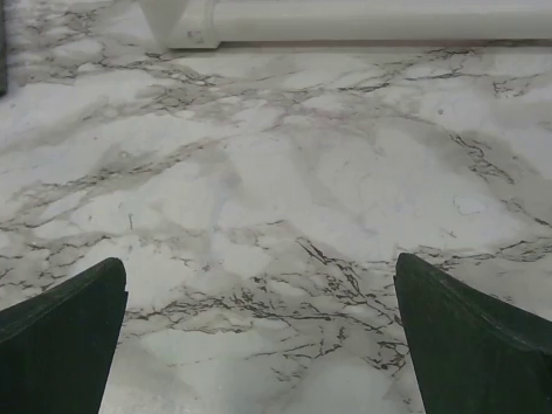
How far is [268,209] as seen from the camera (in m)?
0.246

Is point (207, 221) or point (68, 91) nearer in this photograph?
point (207, 221)

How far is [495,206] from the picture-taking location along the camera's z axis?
22.5 centimetres

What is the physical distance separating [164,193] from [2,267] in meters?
0.098

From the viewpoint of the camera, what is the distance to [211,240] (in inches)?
9.51

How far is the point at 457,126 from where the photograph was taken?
255mm

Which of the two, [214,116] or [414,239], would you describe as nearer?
[414,239]

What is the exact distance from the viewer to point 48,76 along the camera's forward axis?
343 millimetres

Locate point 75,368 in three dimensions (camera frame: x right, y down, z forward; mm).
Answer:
(-49, 40, 111)

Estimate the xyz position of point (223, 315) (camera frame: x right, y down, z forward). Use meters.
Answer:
(-0.025, 0.051, 0.218)

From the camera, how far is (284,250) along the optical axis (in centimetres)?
23.1

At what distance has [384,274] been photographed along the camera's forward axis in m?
0.215

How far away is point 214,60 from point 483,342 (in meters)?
0.281

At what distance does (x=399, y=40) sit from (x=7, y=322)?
0.926 ft

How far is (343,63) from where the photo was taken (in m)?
0.298

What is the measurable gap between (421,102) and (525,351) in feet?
0.722

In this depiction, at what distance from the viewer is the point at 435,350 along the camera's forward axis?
0.112 m

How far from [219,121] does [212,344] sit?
0.140 meters

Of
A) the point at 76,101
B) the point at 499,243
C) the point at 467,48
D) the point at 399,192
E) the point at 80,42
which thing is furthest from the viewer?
the point at 80,42

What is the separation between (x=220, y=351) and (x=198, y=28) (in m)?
0.213

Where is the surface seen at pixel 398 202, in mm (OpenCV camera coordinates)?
(63, -2, 235)

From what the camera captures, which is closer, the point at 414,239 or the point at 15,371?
the point at 15,371

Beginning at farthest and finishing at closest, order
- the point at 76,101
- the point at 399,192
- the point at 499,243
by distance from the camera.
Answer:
1. the point at 76,101
2. the point at 399,192
3. the point at 499,243
